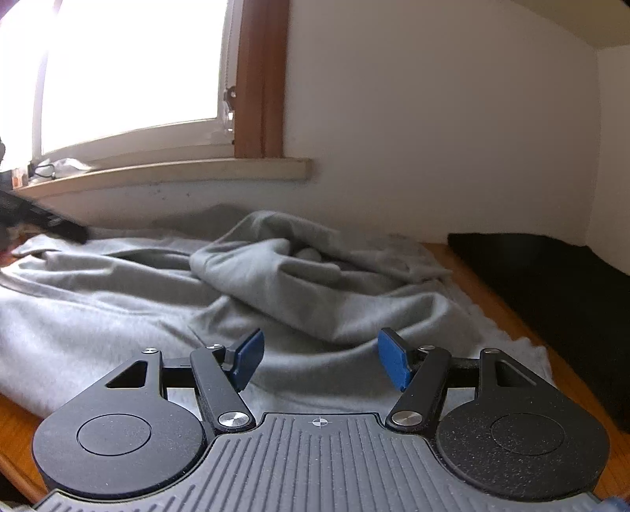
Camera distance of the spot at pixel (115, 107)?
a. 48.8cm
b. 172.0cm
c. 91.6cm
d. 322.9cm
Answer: a
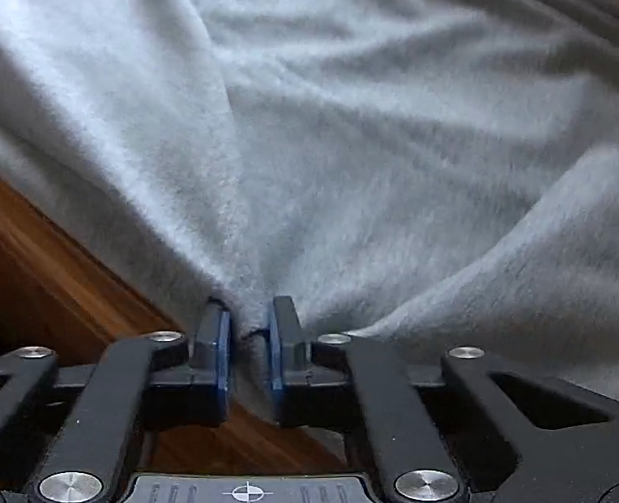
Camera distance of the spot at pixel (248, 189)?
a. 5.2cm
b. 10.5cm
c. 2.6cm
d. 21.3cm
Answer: d
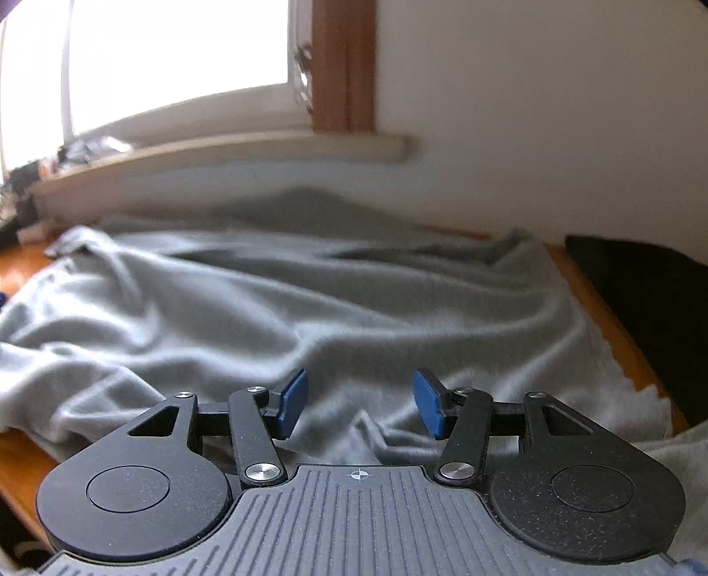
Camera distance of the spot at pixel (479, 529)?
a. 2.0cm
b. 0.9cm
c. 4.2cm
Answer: c
